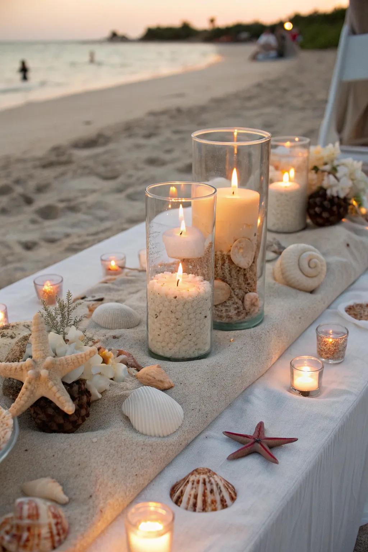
The distance between the lens and the striped scallop shell at column 203, row 492 is 81.8 cm.
The camera is separated from the white candle in glass at column 235, row 215 by 105.2 cm.
Of the red starfish at column 257, row 443 and the point at column 229, row 162, the camera is closer to the red starfish at column 257, row 443.
The depth of the point at column 233, row 436 is 89.9 cm.
Looking through the camera, the point at column 220, row 261 is about 107.0 cm away.
The point at column 139, row 413 appears at a camera distance of 88.6 cm.
The segment joining the red starfish at column 257, row 443 and the striped scallop shell at column 203, row 492 has a length of 9.3 cm.
